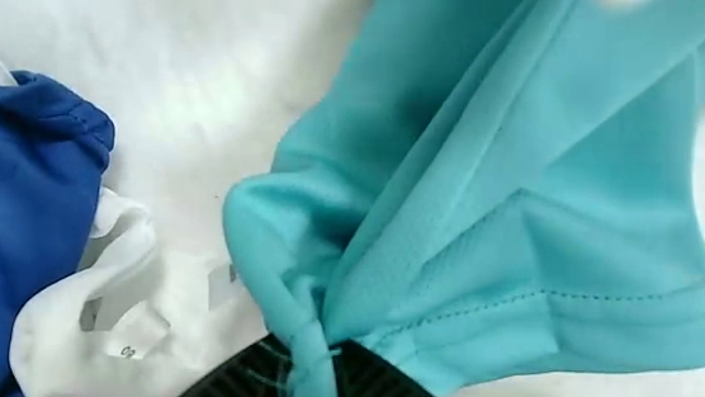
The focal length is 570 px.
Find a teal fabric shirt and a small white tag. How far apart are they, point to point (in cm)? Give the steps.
Teal fabric shirt: at (477, 216), depth: about 13.7 cm
Small white tag: at (142, 327), depth: about 17.2 cm
Difference across the image: about 9.7 cm
Depth difference = 17.2 - 13.7 = 3.5 cm
Distance = sqrt(difference across the image^2 + depth difference^2) = sqrt(9.7^2 + 3.5^2) = 10.3 cm
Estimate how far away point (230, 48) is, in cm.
18.1
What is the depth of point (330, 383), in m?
0.117
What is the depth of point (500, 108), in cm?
12.5
